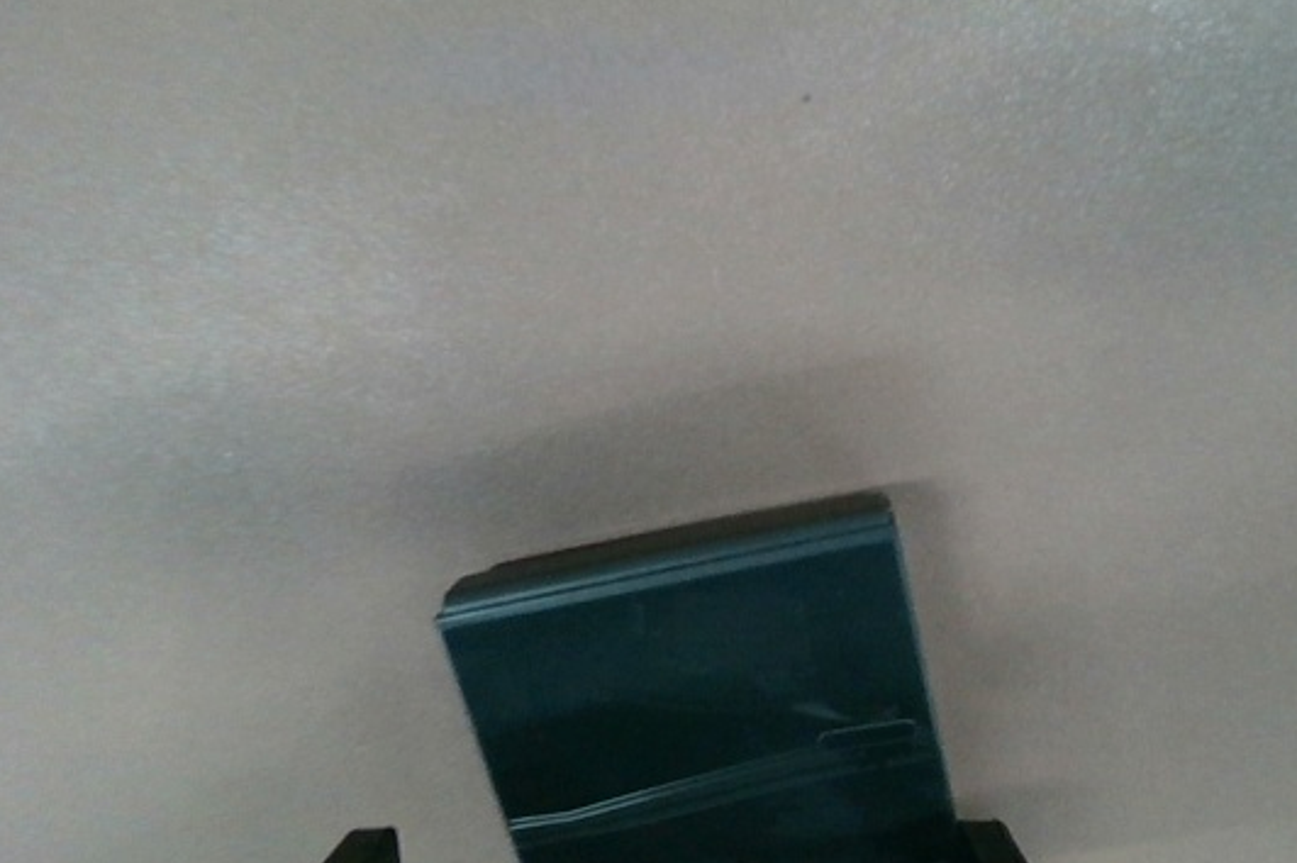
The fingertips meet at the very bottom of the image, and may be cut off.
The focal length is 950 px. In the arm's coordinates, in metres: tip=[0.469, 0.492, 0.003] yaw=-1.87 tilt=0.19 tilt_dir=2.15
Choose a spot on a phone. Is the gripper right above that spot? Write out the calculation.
Phone: at (715, 752)
Going straight down, the gripper lands at: (680, 842)
Error right in the image ≈ 0.007 m
Error up in the image ≈ 0.024 m
Image right, in the arm's axes = (cos(yaw), sin(yaw)) = (cos(-1.87), sin(-1.87)) = (-0.295, -0.956)
Image up, in the arm's axes = (-sin(yaw), cos(yaw)) = (0.956, -0.295)
Move = error right × image right + error up × image up = 0.007 × (-0.295, -0.956) + 0.024 × (0.956, -0.295) = (0.021, -0.014) m
New position = tip + move = (0.469, 0.492) + (0.021, -0.014) = (0.490, 0.478) m
Length of the move = √(0.021² + (-0.014)²) = 0.025 m
Lined up (within 0.02 m)? 0.025 ≥ 0.02, so no
